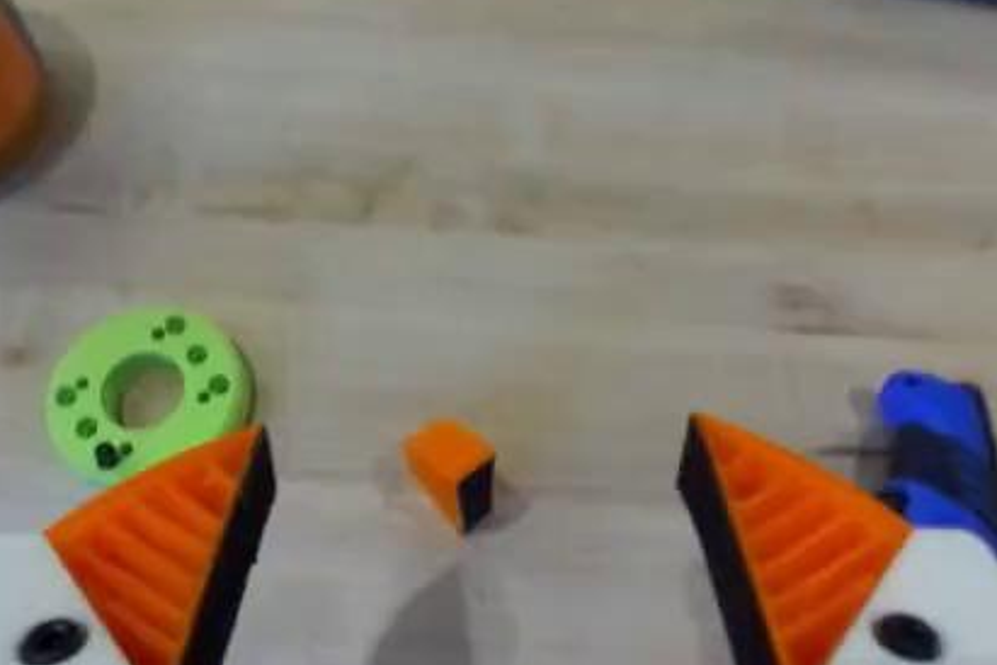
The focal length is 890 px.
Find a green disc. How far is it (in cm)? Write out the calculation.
Location: (146, 340)
Edges: (48, 427), (233, 347)
Size in pixels = sqrt((233 - 48)^2 + (427 - 347)^2) = 202 px
Real size ≈ 8.8 cm
Depth = focal length * real size / size in pixels = 890 * 8.8 / 202 = 38.8 cm
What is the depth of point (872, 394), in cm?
41.3
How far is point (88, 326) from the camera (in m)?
0.433
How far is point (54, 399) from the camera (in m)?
0.399
